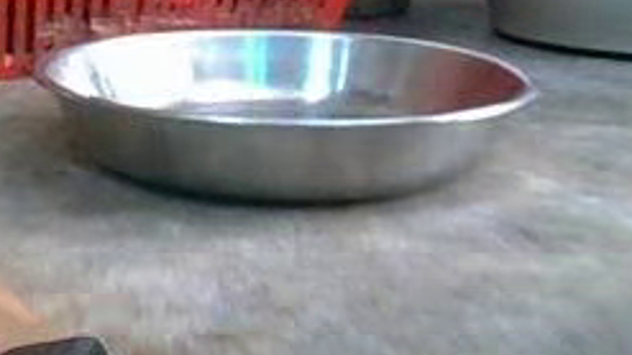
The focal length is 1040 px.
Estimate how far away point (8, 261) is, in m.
0.262
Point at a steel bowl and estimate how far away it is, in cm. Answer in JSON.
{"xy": [318, 128], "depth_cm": 27.8}
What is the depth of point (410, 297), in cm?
24.6
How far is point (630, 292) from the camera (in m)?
0.253
